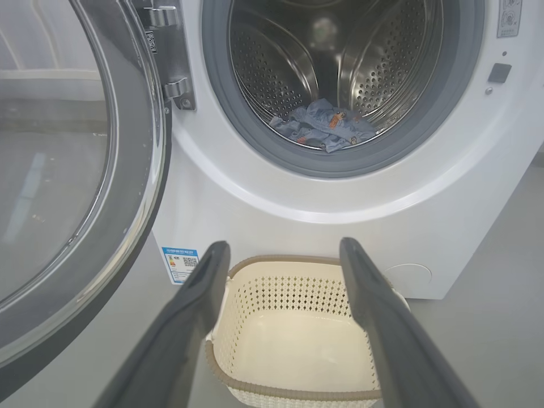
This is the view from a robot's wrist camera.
> How far does the clothes near [321, 124] sit from the basket near [281, 260] in inches?
10
> Quick check: how far is pixel [307, 133] from pixel [179, 180] in inches?
9
> Which has more distance from the camera: pixel [194, 36] or the basket near [281, 260]?
basket near [281, 260]
> How far away does the clothes near [321, 124] sit from the point where this was shot in inches?
19
> Length of the straight line joining pixel [480, 376] and pixel [353, 362] in inches?
8
> So how far away from us is pixel [353, 362] in this picture in inches?
18
